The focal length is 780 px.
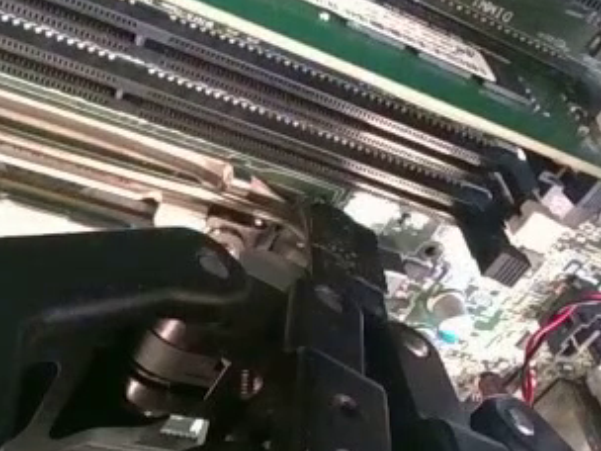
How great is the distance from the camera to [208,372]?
107 mm

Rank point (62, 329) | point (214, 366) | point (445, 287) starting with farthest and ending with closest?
point (445, 287)
point (214, 366)
point (62, 329)

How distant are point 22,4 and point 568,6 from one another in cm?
8.7

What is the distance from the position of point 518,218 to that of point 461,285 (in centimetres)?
3.5

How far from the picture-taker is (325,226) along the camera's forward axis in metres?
0.14

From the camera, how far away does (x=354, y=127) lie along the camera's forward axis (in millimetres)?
141

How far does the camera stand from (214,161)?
0.467 ft

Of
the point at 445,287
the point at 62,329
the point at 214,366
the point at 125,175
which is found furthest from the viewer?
the point at 445,287

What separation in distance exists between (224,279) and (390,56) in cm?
3.9

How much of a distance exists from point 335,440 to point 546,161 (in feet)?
0.26

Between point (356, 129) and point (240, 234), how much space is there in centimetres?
2.9

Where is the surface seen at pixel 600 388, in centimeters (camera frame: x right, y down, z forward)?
(7.6, 4.2, 19.6)

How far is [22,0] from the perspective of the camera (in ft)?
0.38

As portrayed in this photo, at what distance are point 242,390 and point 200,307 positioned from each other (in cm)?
1.4

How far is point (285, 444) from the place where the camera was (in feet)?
0.27

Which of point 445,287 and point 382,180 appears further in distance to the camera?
point 445,287

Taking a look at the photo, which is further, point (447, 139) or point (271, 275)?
point (447, 139)

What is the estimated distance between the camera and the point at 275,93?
13.4cm

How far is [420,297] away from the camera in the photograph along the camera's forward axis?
17.4 centimetres

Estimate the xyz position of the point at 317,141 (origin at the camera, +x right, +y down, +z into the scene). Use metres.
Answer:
(0.003, -0.015, 0.142)

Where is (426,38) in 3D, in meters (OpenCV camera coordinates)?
(0.019, -0.027, 0.118)

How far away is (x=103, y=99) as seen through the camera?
130 millimetres

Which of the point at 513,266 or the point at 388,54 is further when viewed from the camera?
the point at 513,266
